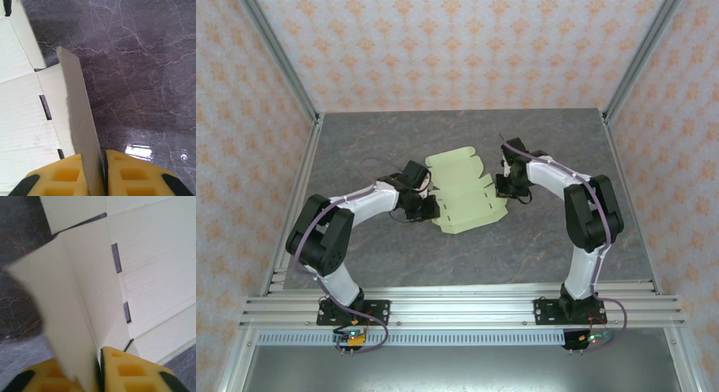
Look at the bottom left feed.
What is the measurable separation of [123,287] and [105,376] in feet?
0.235

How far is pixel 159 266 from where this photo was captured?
0.131 metres

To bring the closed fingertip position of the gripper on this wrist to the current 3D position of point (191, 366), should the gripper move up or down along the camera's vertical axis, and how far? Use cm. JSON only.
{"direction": "down", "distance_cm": 6.1}

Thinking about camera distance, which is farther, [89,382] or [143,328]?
[143,328]

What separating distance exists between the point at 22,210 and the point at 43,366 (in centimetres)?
7.4

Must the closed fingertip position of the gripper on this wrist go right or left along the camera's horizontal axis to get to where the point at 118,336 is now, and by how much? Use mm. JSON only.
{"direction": "right", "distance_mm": 18}

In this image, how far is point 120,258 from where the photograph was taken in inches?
4.37

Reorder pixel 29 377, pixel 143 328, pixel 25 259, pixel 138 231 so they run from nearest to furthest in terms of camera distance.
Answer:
pixel 29 377 < pixel 25 259 < pixel 138 231 < pixel 143 328

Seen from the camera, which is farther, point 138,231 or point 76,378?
point 138,231

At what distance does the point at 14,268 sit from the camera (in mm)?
84

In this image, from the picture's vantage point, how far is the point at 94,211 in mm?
94

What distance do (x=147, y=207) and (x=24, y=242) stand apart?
8.3 centimetres

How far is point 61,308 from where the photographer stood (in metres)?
0.102

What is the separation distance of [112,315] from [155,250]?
0.059 meters

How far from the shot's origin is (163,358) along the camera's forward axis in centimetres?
17.7

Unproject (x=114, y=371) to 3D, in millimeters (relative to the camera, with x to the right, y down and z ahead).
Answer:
(6, 30, 63)

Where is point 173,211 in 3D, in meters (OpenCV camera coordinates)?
(0.057, -0.062, 0.120)

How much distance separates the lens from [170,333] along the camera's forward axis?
6.63 inches

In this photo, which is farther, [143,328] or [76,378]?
[143,328]

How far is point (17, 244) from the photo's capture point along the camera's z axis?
8.1 cm

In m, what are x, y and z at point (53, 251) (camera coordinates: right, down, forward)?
(-0.025, -0.024, 0.089)

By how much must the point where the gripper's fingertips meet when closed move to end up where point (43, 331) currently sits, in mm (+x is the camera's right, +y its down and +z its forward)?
(-34, -10, 10)

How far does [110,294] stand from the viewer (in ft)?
0.380

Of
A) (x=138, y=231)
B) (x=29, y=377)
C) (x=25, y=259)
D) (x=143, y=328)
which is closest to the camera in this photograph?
(x=29, y=377)

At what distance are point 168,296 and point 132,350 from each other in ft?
0.192

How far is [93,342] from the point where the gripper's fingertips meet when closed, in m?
0.028
